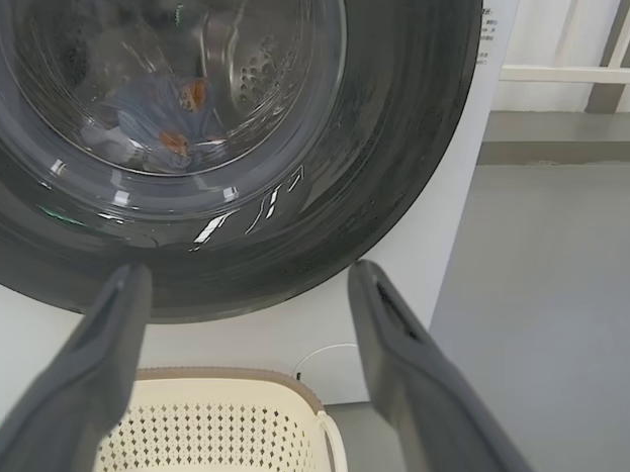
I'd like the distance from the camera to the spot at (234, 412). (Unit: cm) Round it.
52

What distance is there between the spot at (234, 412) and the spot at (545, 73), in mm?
1199

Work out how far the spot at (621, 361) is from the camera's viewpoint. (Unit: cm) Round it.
73

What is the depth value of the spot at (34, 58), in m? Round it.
0.36

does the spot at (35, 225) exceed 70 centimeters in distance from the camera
No.

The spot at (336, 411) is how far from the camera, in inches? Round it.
24

